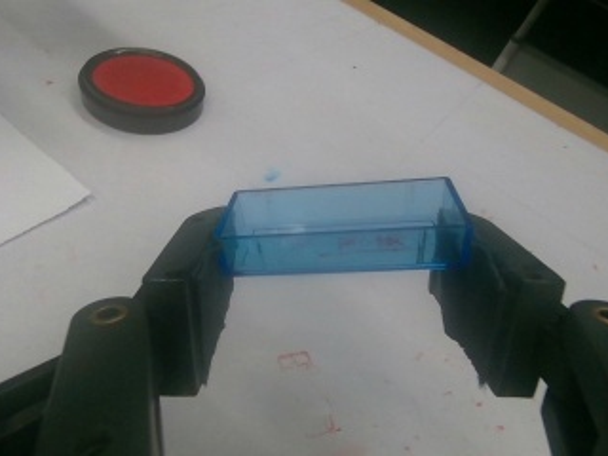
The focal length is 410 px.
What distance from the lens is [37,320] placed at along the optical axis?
0.148 meters

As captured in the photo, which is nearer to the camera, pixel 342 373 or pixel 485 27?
pixel 342 373

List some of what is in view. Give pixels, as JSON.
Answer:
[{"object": "clear blue rectangular cap", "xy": [344, 227]}]

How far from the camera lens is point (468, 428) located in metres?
0.165

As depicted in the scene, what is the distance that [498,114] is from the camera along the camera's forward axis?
35.3 cm

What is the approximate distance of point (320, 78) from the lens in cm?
31.5

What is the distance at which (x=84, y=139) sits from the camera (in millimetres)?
211

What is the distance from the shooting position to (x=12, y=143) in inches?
7.75

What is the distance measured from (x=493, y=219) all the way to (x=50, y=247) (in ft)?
0.786

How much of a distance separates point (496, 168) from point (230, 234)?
27.0cm

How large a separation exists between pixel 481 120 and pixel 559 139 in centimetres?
7.5

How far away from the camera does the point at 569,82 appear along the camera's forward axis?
4.531ft

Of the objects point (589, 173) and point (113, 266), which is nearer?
point (113, 266)

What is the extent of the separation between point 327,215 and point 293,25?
1.072ft

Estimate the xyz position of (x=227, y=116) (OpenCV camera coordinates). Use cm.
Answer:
(-4.7, -6.9, 25.4)

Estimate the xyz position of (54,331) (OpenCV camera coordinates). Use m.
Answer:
(-0.090, 0.037, 0.147)

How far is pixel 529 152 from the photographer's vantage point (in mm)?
325

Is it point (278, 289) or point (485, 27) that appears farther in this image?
point (485, 27)
